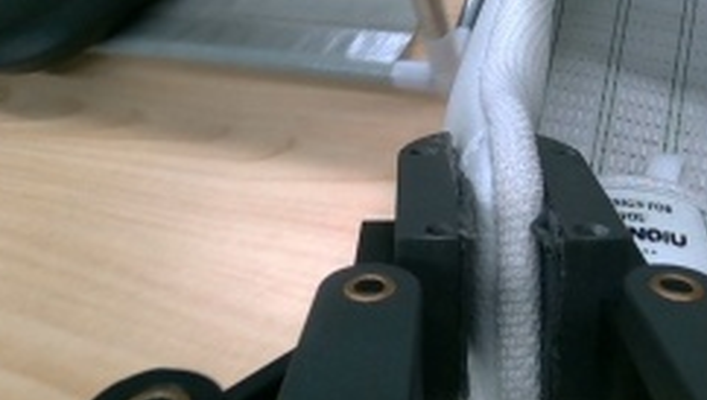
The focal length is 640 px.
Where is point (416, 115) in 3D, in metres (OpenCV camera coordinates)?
(0.025, -0.034, 0.250)

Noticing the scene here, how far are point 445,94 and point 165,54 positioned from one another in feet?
0.45

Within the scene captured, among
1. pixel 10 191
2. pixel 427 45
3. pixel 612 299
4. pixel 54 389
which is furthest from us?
pixel 10 191

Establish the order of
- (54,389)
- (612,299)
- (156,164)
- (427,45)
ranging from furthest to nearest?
1. (156,164)
2. (54,389)
3. (427,45)
4. (612,299)

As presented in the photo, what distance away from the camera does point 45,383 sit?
0.829 feet

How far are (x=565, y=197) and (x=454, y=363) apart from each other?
0.087 feet

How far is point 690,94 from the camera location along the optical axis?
0.15 m

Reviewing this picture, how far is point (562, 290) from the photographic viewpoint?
2.98 inches

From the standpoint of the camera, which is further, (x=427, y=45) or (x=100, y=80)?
(x=100, y=80)

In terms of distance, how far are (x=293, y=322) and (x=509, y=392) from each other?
153 mm

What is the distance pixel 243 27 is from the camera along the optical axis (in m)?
0.30

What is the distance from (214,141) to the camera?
279mm

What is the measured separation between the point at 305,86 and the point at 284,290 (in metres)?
0.09

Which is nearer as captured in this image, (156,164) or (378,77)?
(378,77)

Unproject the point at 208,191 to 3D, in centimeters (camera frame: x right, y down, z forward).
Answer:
(-5.8, -0.4, 26.8)

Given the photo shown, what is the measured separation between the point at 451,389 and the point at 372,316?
0.02 m

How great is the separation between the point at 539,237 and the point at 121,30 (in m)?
0.29

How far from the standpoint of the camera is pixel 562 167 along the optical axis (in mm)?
92

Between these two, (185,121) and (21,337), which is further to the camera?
(185,121)

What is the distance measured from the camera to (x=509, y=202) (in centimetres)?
8.5

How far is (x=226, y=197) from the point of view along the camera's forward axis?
263 millimetres

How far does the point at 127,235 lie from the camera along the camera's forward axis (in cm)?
27.2

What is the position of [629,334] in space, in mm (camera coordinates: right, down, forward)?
(30, 15, 67)
